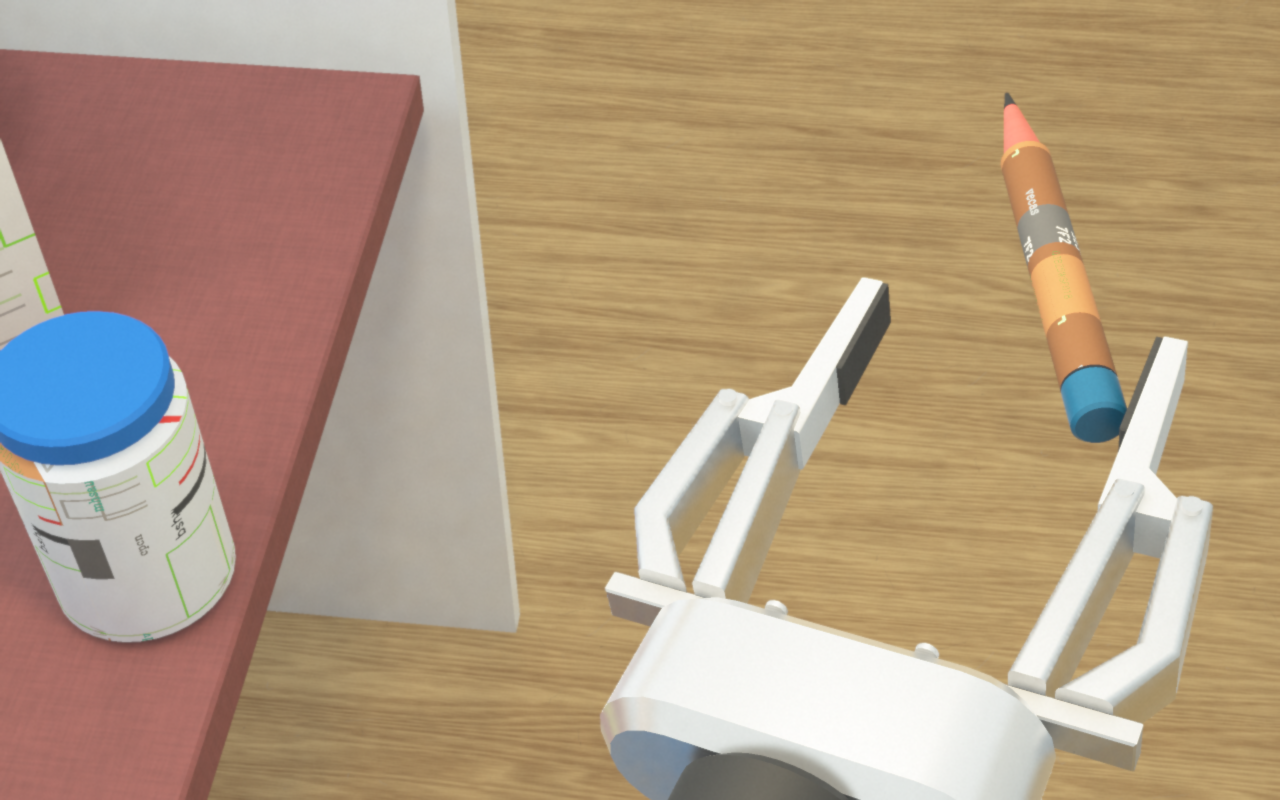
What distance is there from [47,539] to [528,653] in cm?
84.2

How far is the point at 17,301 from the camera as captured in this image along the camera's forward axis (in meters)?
0.83

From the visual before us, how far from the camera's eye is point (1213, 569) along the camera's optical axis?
1571 millimetres

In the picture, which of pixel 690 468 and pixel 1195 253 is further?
pixel 1195 253

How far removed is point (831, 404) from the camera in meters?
0.44

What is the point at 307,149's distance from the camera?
3.222 ft

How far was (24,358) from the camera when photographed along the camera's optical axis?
2.257ft

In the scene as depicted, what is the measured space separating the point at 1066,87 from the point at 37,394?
5.250ft

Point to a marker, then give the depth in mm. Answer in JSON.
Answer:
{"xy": [1060, 285], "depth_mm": 445}

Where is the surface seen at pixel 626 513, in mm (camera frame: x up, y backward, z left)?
(-106, -1622, 13)

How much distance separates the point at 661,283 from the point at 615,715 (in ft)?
4.85

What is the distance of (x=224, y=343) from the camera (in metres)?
0.88

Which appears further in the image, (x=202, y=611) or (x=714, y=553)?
(x=202, y=611)

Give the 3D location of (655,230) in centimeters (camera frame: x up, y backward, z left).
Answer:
(18.4, -188.5, -1.7)

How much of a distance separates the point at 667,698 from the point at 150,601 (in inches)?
17.09

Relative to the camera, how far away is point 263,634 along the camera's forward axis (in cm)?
153.4

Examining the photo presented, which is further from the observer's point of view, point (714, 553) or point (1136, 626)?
point (1136, 626)

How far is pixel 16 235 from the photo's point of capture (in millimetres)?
810
